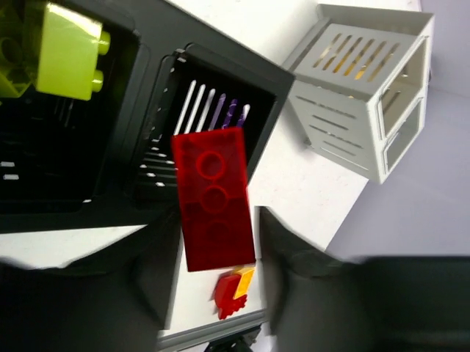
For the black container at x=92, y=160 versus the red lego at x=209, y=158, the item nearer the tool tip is the red lego.
